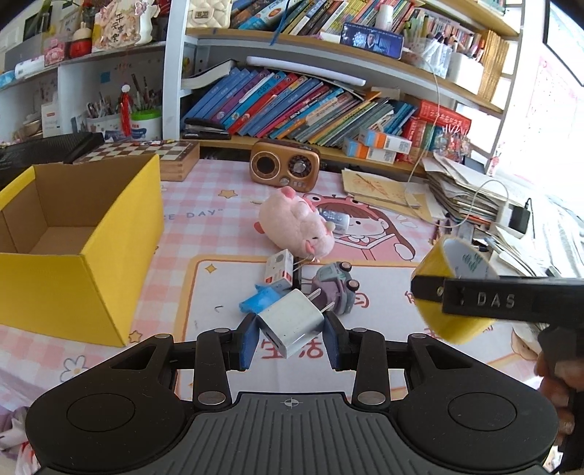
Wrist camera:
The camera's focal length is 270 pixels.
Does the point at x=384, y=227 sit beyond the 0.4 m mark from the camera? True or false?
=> true
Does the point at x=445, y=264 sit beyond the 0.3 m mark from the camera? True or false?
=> false
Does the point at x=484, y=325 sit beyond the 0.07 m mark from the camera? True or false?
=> true
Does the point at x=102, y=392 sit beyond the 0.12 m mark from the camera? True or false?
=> false
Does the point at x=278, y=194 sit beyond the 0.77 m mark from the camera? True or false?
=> false
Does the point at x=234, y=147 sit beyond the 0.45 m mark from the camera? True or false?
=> true
